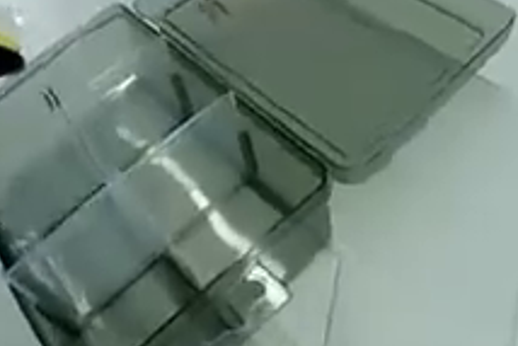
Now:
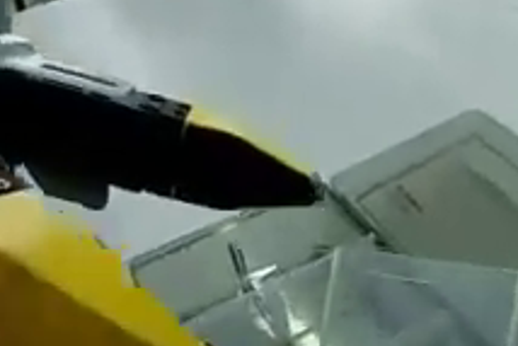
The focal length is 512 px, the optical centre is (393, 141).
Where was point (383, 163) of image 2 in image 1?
out of view
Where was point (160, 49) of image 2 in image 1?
out of view
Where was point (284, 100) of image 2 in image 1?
out of view
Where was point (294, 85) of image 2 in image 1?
out of view
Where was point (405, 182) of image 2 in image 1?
out of view
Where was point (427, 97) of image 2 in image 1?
out of view
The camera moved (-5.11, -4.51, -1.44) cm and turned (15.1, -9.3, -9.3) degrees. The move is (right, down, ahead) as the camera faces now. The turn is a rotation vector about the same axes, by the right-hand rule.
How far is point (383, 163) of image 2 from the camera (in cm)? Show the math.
In image 1: out of view, so can't triangulate
Estimated depth ≈ 30.3 cm
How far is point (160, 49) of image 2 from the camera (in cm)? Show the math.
In image 1: out of view, so can't triangulate
Estimated depth ≈ 50.3 cm
